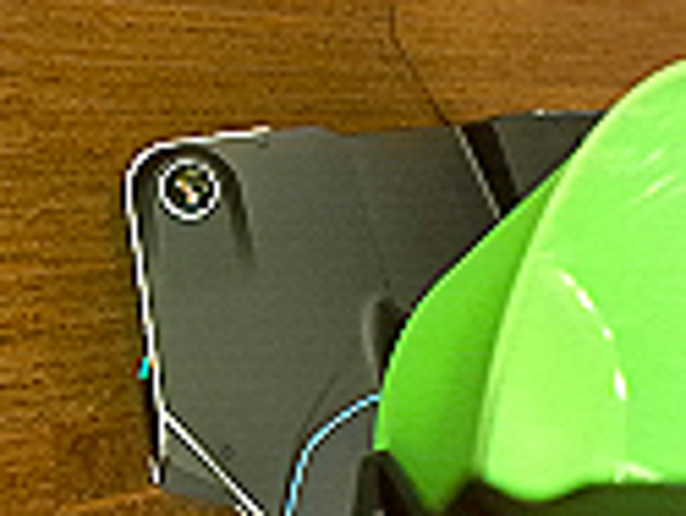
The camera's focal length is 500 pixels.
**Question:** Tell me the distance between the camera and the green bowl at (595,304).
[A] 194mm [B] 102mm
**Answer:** A

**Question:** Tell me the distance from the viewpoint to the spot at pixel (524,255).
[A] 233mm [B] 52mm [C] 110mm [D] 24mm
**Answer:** C

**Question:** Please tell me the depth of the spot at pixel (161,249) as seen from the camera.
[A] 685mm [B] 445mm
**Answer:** B

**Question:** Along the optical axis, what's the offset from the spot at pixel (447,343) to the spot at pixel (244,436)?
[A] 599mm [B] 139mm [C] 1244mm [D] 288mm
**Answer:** D

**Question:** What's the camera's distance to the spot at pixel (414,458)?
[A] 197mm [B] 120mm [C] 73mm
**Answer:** B

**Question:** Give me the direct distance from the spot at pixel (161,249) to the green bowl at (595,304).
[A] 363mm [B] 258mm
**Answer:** A

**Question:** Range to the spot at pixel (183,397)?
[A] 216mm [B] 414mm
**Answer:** B

